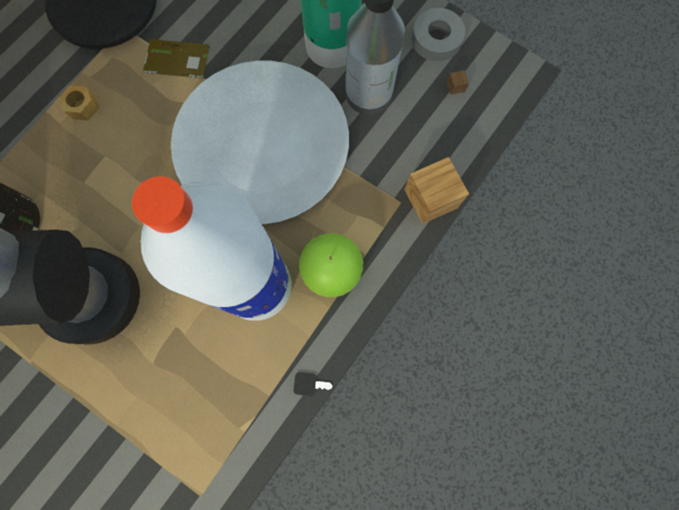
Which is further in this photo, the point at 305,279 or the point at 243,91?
the point at 243,91

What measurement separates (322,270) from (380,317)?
0.353 ft

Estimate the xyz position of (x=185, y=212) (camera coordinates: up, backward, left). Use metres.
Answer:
(0.025, -0.261, 0.090)

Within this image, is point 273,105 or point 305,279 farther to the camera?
point 273,105

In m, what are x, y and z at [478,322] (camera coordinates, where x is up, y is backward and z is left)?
(-0.198, -1.309, -0.407)

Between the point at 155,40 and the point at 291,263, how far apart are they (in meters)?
0.38

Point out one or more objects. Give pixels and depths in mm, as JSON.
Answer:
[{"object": "bottle", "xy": [210, 247], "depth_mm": 295}, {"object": "card", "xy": [176, 59], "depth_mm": 630}]

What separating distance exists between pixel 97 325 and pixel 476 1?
1.61m

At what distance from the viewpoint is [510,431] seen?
124.3 cm

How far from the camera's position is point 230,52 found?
25.00 inches

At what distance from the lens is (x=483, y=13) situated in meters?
1.54

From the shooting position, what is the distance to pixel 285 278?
0.50 m

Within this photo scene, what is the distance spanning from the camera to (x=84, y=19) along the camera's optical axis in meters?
0.62

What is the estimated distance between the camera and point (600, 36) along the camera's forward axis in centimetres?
152.3

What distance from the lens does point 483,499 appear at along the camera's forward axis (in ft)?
3.95

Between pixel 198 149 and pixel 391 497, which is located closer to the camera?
pixel 198 149

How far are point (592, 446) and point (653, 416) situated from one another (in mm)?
196

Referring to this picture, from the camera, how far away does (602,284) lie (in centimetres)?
133.4
